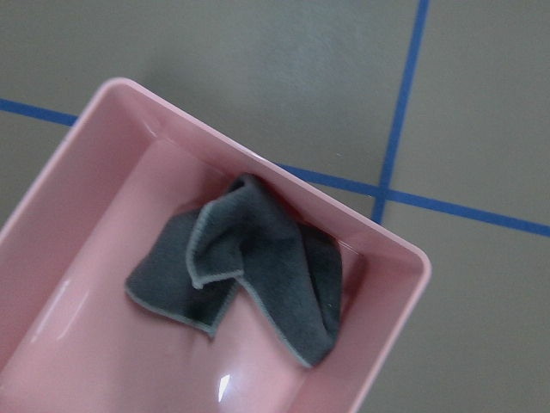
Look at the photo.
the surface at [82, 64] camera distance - 14.2 inches
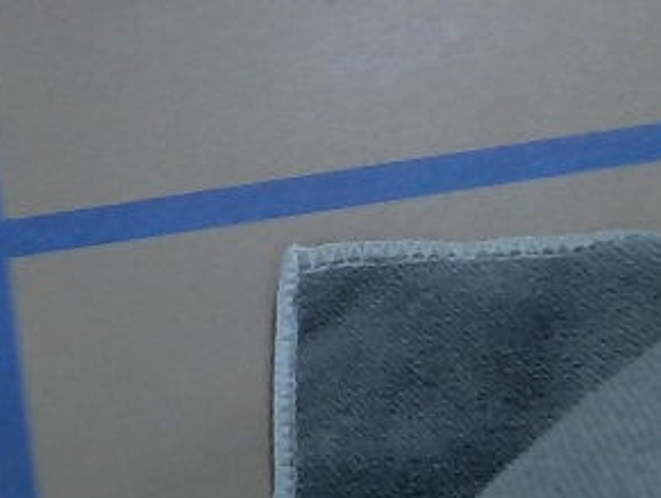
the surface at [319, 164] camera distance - 10.3 inches
